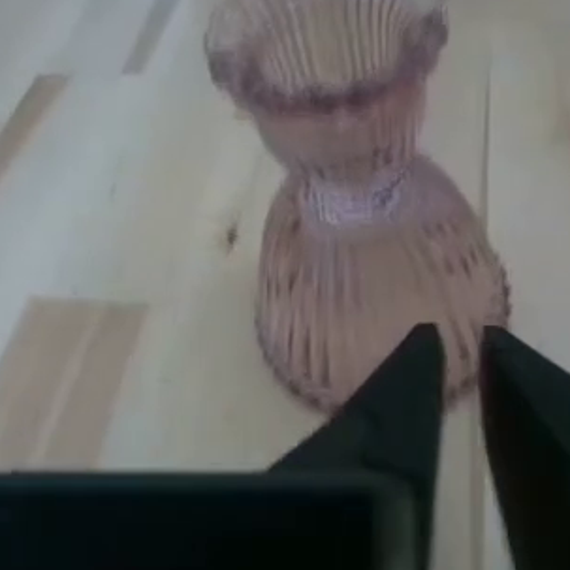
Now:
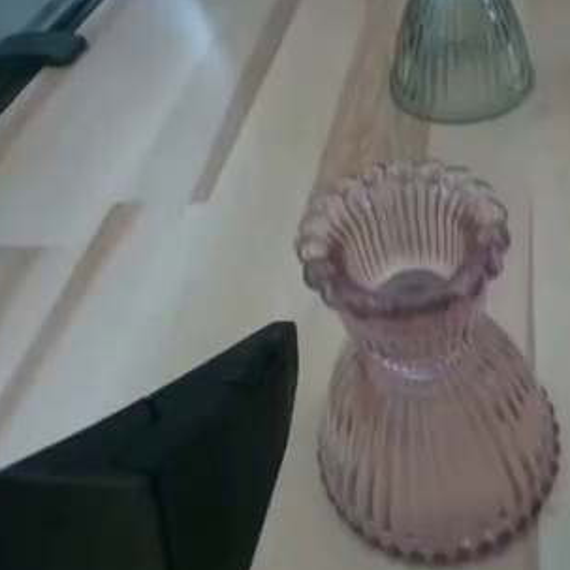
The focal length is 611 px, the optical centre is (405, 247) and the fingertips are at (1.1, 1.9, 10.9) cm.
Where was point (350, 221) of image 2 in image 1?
[271, 20]
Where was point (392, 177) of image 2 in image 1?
out of view
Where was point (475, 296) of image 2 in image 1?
[406, 94]
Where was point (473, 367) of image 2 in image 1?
[415, 210]
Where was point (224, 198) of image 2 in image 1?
[160, 70]
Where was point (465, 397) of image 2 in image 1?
[407, 243]
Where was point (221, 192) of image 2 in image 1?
[156, 64]
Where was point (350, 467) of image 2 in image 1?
[287, 329]
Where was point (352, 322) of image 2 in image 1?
[269, 129]
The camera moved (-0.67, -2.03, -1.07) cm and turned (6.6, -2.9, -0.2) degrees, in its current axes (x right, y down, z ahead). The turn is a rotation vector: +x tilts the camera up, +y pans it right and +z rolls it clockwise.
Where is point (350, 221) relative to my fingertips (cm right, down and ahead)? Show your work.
Match in image 1: (271, 20)
Lens distortion: small
Corrected for the turn = (271, 20) rotated by (-6.6, 2.9, 0.2) degrees = (308, 98)
Disparity in y = 98 - 221 = -123 px
Pixels from centre = 98 - 247 = -149 px
Depth = (focal length * move down - pixels from centre * move ahead) / disparity = (611 * (-2.03) - (-149) * (-1.07)) / (-123) = (-1240.33 - 159.43) / (-123) = -1399.76 / (-123) = 11.4 cm
Right of the camera = (x - centre x) * depth / focal length = (350 - 405) * 11.4 / 611 = -1.0 cm
Down from the camera = (y - centre y) * depth / focal length = (221 - 247) * 11.4 / 611 = -0.5 cm
From the fingertips = (right, down, depth) - fingertips = (-1.0, -0.5, 11.4) - (1.1, 1.9, 10.9) = (-2.1, -2.4, 0.5) cm
Between the fingers? no
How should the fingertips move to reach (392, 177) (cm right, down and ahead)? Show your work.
Match in image 1: out of view, so can't triangulate
Estimated depth ~ 11.8 cm
Right of the camera = (x - centre x) * depth / focal length = (392 - 405) * 11.8 / 611 = -0.3 cm
Down from the camera = (y - centre y) * depth / focal length = (177 - 247) * 11.8 / 611 = -1.4 cm
From the fingertips = (right, down, depth) - fingertips = (-0.3, -1.4, 11.8) - (1.1, 1.9, 10.9) = (-1.4, -3.3, 0.9) cm
Between the fingers? no
